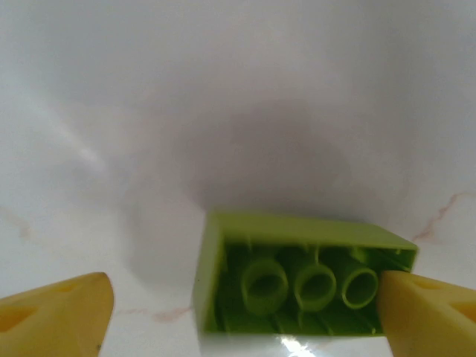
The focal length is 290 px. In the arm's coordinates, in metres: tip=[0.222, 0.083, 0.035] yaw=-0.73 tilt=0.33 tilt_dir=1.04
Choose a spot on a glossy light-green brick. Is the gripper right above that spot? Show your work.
Glossy light-green brick: pixel (305, 279)
Going straight down, the gripper lands at: (243, 287)
Offset right in the picture ≈ 0.019 m
Offset up in the picture ≈ 0.004 m
Picture right, in the arm's axes = (cos(yaw), sin(yaw)) = (cos(-0.73), sin(-0.73)) = (0.745, -0.667)
Picture up, in the arm's axes = (-sin(yaw), cos(yaw)) = (0.667, 0.745)
Move = offset right · picture right + offset up · picture up = 0.019 · (0.745, -0.667) + 0.004 · (0.667, 0.745) = (0.017, -0.010) m
Goal = tip + move = (0.222, 0.083) + (0.017, -0.010) = (0.239, 0.073) m
Length of the move = √(0.017² + (-0.010)²) = 0.01972 m
Lined up (within 0.02 m)? 0.01972 < 0.02, so yes
